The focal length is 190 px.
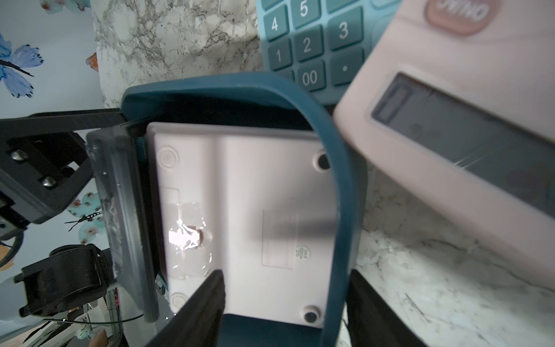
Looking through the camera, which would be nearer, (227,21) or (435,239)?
(435,239)

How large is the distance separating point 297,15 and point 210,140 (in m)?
0.09

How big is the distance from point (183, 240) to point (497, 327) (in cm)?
16.4

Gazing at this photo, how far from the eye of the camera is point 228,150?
0.10 m

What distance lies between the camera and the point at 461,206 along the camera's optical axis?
0.06 m

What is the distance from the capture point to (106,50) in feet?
1.33

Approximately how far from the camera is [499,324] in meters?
0.09

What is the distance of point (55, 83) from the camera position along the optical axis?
18.19 inches

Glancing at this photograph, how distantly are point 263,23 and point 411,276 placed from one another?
0.578 feet

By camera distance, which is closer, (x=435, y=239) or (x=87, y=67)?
(x=435, y=239)

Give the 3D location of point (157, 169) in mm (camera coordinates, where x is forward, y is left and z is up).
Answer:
(108, 68, 1)

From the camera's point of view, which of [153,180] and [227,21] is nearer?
[153,180]

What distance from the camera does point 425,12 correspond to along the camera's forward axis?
0.06 m

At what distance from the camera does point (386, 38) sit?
65 mm

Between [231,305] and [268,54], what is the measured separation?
0.489ft

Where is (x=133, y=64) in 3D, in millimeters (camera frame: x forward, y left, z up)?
(325, 243, 168)

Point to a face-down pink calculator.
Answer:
(240,210)

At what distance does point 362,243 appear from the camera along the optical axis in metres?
0.13
